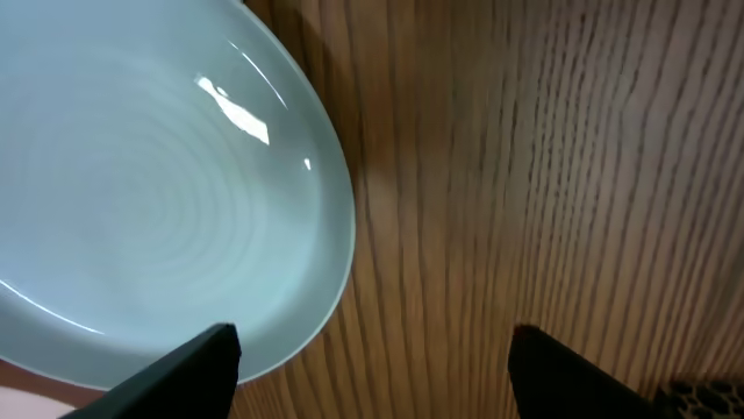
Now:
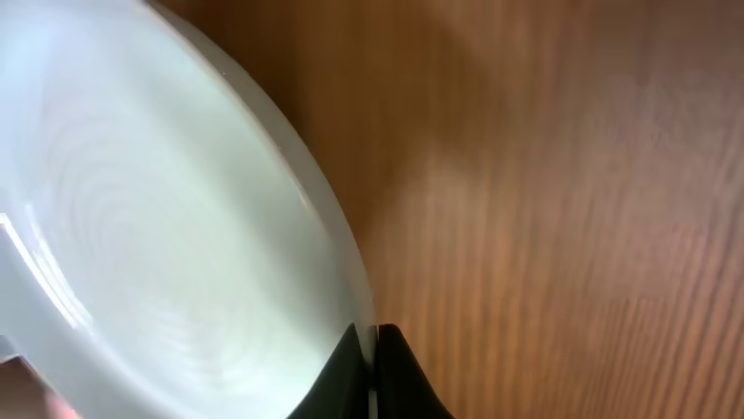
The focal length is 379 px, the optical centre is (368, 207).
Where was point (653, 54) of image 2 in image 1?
out of view
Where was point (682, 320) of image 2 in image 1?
[591, 259]
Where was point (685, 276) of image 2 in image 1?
[590, 208]
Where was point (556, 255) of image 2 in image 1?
[445, 202]
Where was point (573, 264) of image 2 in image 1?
[467, 210]
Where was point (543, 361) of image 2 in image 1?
[449, 327]
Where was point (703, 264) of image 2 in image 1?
[608, 192]
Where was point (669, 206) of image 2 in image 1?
[566, 125]
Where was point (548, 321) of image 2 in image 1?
[448, 282]
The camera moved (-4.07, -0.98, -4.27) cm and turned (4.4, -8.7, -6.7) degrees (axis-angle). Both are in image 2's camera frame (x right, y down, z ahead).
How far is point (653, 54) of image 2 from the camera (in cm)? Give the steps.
In image 1: out of view, so can't triangulate
Depth by eye ≈ 14.8 cm
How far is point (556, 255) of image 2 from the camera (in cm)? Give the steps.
In image 1: (445, 202)
Lens distortion: small
Without the rotation = (445, 202) rotated by (-4.4, 8.7, 6.7) degrees = (506, 244)
Disparity in x = 506 - 556 = -50 px
Pixels from centre = 506 - 368 = 138 px
Depth = (focal length * move right - pixels from centre * move ahead) / disparity = (379 * (-4.07) - 138 * (-4.27)) / (-50) = (-1542.53 - (-589.26)) / (-50) = -953.27 / (-50) = 19.1 cm
